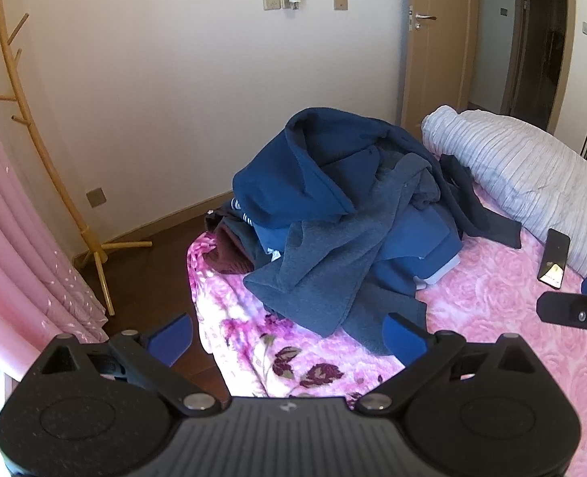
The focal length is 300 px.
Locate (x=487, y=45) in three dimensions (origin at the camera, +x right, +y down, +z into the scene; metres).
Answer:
(1.389, -1.399, 1.447)

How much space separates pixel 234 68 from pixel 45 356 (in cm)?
153.2

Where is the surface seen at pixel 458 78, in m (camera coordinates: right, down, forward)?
(1.190, -1.165, 1.675)

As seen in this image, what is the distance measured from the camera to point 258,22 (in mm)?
1175

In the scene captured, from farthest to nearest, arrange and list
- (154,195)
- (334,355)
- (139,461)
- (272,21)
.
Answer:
(154,195) → (272,21) → (334,355) → (139,461)

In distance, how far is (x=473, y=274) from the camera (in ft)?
1.757

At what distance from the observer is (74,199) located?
1318 millimetres

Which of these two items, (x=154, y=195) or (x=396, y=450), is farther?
(x=154, y=195)

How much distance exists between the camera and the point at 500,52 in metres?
1.400

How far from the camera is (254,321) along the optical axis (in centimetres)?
50.4

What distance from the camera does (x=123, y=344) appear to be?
0.284 ft

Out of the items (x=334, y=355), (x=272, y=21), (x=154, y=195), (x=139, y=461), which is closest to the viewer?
(x=139, y=461)

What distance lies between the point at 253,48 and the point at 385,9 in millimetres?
818

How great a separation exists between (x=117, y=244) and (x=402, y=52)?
2.049m

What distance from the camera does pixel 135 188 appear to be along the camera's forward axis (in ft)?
4.859

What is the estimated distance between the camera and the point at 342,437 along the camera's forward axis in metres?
0.051

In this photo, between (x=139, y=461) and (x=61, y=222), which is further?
(x=61, y=222)

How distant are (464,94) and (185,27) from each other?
75.99 inches

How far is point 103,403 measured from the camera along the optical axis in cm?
5.3

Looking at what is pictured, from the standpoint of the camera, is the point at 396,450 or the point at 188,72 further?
the point at 188,72

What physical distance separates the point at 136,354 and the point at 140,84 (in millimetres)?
1502

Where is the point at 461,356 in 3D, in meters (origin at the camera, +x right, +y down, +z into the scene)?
(0.057, 0.040, 0.084)

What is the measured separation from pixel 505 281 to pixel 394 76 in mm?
1552
